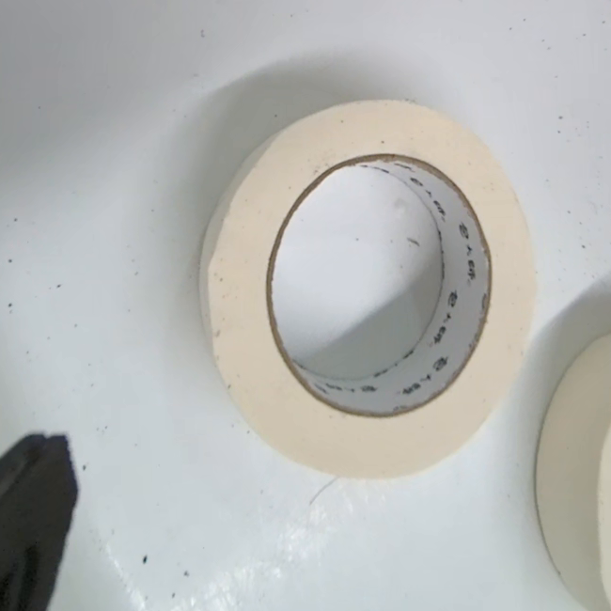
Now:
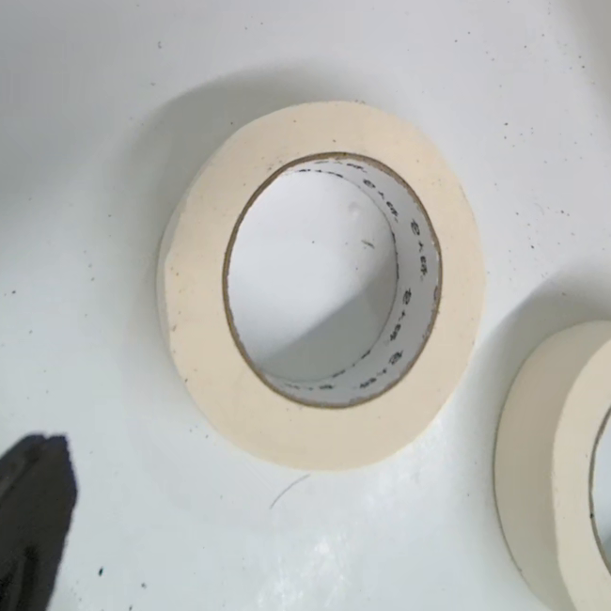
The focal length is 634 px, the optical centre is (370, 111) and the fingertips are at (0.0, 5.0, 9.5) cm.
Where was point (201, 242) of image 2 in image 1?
[245, 246]
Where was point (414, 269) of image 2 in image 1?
[460, 271]
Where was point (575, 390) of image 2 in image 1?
out of view
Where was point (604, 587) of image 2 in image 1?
out of view
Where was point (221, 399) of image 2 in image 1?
[263, 406]
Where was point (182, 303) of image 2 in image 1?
[226, 308]
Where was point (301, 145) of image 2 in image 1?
[348, 146]
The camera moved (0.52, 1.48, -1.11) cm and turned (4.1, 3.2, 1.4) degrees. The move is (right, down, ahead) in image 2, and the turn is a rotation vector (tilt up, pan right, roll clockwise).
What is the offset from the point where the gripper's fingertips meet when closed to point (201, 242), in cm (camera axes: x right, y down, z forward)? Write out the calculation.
Same point in image 1: (245, 246)
Lens distortion: small
With the camera's turn undone = (245, 246) rotated by (-4.1, -3.2, -1.4) degrees = (209, 300)
Shift in y = 300 - 242 = 58 px
Pixels from centre = 300 - 111 = 189 px
Depth = (focal length × move down - pixels from centre × move ahead) / shift = (634 × 1.48 - 189 × (-1.11)) / 58 = (938.32 - (-209.79)) / 58 = 1148.11 / 58 = 19.8 cm
Right of the camera ≈ -5.3 cm
Down from the camera ≈ 3.8 cm
From the fingertips = (right, down, depth) - fingertips = (-5.3, 3.8, 19.8) - (0.0, 5.0, 9.5) = (-5.3, -1.2, 10.3) cm
Would the fingertips close on that exact spot? no
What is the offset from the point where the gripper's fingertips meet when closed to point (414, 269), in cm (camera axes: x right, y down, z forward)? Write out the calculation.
Same point in image 1: (460, 271)
Lens distortion: small
With the camera's turn undone = (460, 271) rotated by (-4.1, -3.2, -1.4) degrees = (430, 317)
Shift in y = 317 - 269 = 48 px
Pixels from centre = 317 - 111 = 206 px
Depth = (focal length × move down - pixels from centre × move ahead) / shift = (634 × 1.48 - 206 × (-1.11)) / 48 = (938.32 - (-228.66)) / 48 = 1166.98 / 48 = 24.3 cm
Right of the camera ≈ 1.7 cm
Down from the camera ≈ 5.7 cm
From the fingertips = (right, down, depth) - fingertips = (1.7, 5.7, 24.3) - (0.0, 5.0, 9.5) = (1.7, 0.7, 14.8) cm
Would the fingertips close on that exact spot? no
